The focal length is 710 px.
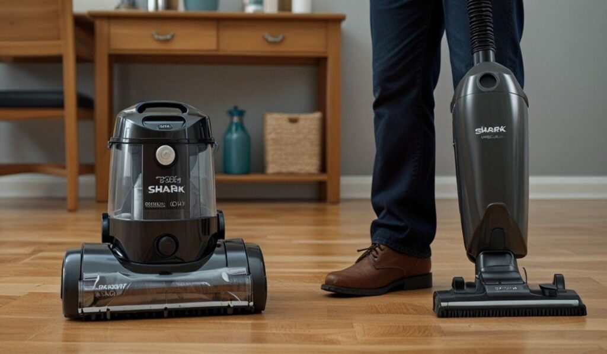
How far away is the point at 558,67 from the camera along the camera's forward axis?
335 cm

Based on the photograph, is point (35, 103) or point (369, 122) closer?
point (35, 103)

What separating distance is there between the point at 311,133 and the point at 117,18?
92 cm

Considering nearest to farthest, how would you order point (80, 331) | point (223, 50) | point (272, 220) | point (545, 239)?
point (80, 331) → point (545, 239) → point (272, 220) → point (223, 50)

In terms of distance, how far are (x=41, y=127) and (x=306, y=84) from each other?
4.05 ft

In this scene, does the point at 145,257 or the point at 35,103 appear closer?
the point at 145,257

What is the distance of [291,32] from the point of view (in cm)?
291

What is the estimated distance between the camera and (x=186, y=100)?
3309 millimetres

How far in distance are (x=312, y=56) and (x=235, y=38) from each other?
0.33 meters

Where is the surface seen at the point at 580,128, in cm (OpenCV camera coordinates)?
(131, -23, 336)

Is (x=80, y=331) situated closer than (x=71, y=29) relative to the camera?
Yes

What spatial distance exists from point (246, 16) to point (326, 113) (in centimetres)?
53

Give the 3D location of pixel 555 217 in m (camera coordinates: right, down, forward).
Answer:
(0.88, 0.14, 2.47)

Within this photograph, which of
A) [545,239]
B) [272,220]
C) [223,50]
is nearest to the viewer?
[545,239]

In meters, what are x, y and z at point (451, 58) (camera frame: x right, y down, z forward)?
(0.24, -0.19, 1.16)

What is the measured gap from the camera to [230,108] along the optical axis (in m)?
3.31

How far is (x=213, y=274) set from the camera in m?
1.04

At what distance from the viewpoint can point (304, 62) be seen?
324 centimetres

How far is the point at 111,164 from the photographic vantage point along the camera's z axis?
1097 mm

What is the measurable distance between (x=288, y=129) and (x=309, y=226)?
0.88m

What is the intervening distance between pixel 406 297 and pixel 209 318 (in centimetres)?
35

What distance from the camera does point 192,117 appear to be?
41.8 inches

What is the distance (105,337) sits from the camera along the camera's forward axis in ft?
3.08
